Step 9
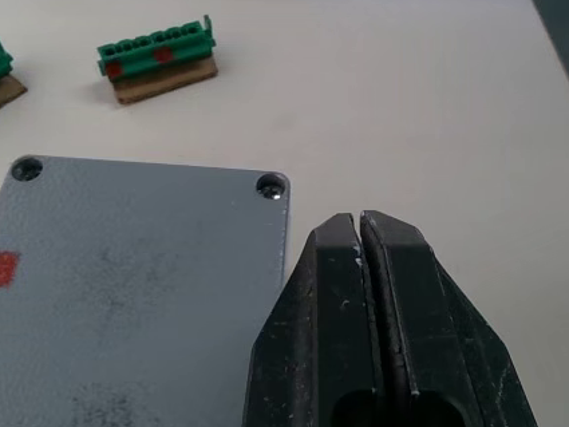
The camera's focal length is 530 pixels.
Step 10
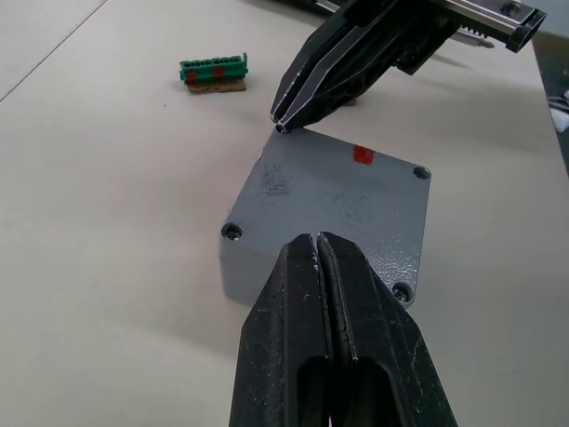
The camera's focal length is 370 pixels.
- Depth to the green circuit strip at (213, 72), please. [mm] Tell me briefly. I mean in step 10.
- Looks like 244 millimeters.
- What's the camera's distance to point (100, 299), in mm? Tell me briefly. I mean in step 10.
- About 160 millimeters from the camera.
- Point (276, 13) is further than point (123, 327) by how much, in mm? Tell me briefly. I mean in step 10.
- by 158 millimeters
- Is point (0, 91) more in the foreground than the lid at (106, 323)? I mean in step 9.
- No.
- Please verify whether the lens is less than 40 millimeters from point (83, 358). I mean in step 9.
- No.
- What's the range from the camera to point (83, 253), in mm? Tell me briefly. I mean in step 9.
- That's 118 millimeters.
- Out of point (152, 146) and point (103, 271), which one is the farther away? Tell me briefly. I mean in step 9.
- Point (152, 146), it's more distant.
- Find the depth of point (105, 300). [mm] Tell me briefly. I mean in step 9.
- Estimated at 113 millimeters.
